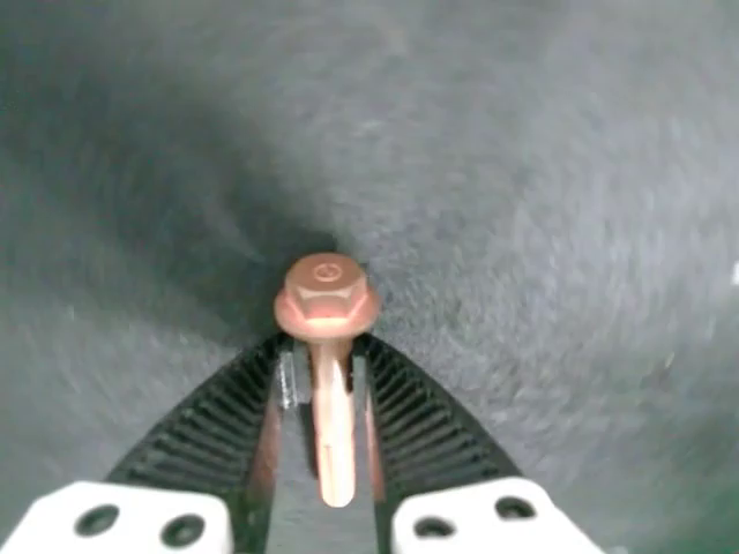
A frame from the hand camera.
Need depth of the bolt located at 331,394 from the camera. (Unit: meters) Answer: That's 0.117 meters.
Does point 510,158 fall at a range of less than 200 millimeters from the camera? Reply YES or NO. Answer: YES
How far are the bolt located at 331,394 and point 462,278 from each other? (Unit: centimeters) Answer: Looks like 3.9 centimeters.
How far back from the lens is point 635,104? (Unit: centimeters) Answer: Looks like 9.3 centimeters.
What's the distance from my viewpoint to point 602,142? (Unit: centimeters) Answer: The depth is 9.6 centimeters.
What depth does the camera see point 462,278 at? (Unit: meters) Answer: 0.109 meters from the camera.
